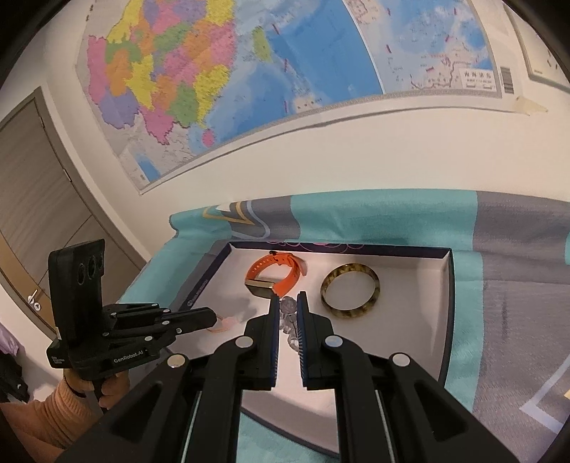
Suppose the map at <179, 79> gets bumped rightward in the photo. Does that move it toward the centre?
Yes

Someone sees this photo directly on a screen. Which half, left or right, should they look at to find the map at <179, 79>?
Left

